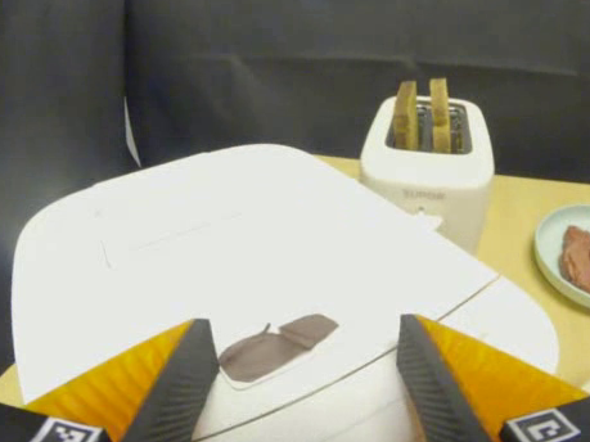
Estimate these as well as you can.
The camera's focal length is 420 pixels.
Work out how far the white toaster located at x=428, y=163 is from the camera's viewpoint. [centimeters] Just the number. 39.2
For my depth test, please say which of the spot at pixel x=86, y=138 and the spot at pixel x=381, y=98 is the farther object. spot at pixel x=86, y=138
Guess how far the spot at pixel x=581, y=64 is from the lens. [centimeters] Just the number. 53.4
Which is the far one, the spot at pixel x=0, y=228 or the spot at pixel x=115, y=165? spot at pixel x=115, y=165
